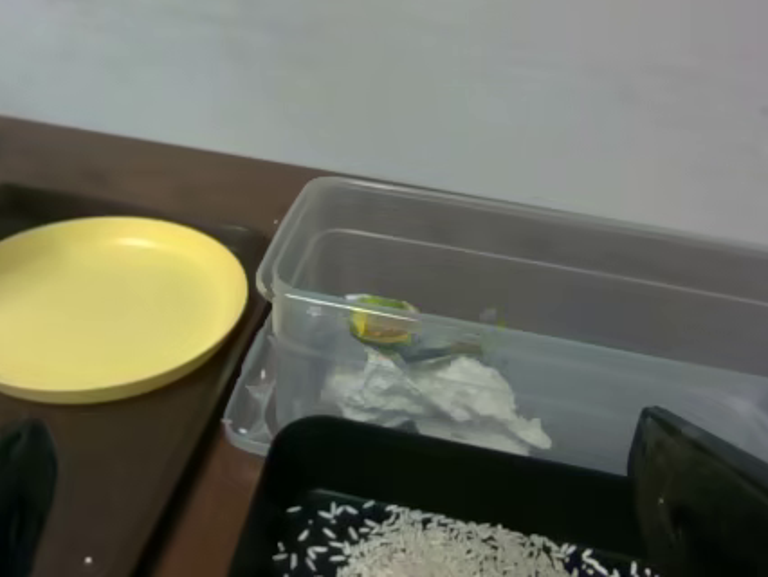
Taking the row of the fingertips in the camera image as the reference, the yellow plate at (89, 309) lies above it.
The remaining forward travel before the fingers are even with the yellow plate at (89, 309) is 25.5 centimeters.
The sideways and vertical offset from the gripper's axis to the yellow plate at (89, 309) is 15.8 centimeters to the left and 12.1 centimeters down.
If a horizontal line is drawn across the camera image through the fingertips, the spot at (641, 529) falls below it.
